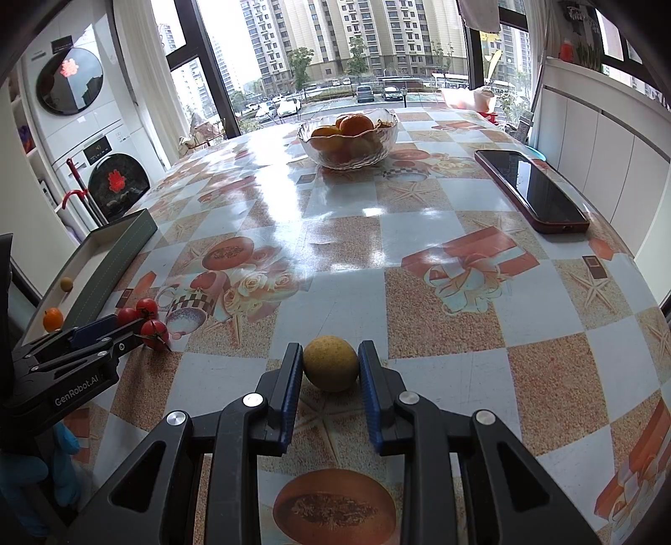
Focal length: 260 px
(1) Of point x=369, y=312 and point x=449, y=177, which has the smaller depth?
Solution: Point x=369, y=312 is in front.
(2) Let me know the depth of point x=310, y=268.
Solution: Its depth is about 180 mm.
(3) If you stretched a string from point x=448, y=416 straight to point x=310, y=268, how long would it be?
Solution: Somewhere around 134 mm.
(4) Quick one: depth of point x=206, y=333?
Solution: Roughly 160 mm.
(5) Need depth of point x=312, y=69 from the camera.
Solution: 2190 mm or so.
(6) Distance, point x=312, y=69 to point x=429, y=298?
Solution: 3256 mm or so.
